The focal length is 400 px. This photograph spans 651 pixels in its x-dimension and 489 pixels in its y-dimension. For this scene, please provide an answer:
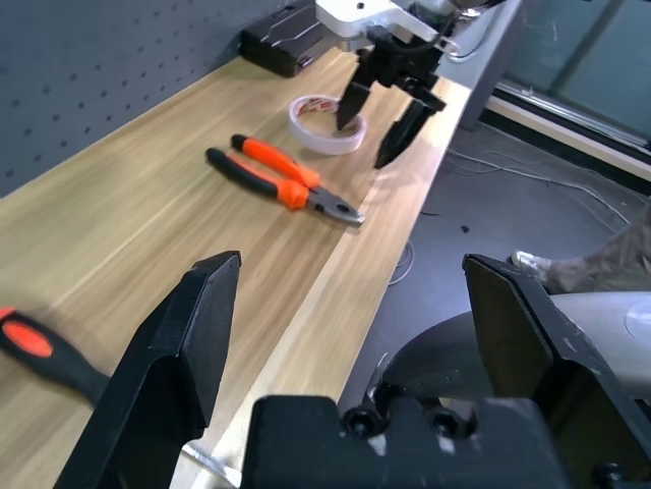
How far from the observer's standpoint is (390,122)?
1.625ft

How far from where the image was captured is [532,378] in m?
0.084

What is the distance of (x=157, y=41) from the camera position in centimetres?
37.1

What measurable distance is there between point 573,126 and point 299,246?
1.805 metres

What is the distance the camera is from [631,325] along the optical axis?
311mm

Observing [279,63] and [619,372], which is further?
[279,63]

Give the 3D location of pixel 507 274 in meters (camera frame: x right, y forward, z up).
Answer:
(0.047, 0.101, -0.008)

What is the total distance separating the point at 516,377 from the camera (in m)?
0.091

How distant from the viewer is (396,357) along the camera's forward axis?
20.50 inches

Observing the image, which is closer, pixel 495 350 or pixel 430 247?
pixel 495 350

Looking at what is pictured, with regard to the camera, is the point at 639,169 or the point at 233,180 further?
the point at 639,169

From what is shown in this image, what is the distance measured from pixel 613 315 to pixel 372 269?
20.1 centimetres

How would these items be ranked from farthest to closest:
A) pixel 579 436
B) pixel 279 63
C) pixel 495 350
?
1. pixel 279 63
2. pixel 495 350
3. pixel 579 436

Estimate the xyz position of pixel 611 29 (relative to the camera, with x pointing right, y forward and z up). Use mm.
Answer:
(1104, 1518, 821)

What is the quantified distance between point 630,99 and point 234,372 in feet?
6.667

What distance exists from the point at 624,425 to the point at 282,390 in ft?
0.695

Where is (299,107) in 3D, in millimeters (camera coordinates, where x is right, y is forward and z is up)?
(-27, 454, 155)

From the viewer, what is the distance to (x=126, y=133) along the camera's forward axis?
375 mm

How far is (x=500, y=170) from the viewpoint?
157.1 cm

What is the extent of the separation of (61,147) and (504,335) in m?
0.361

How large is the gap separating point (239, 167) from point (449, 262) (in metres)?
0.947

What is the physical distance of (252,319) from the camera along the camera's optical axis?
0.281 metres

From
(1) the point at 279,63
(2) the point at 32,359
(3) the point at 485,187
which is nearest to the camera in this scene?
(2) the point at 32,359
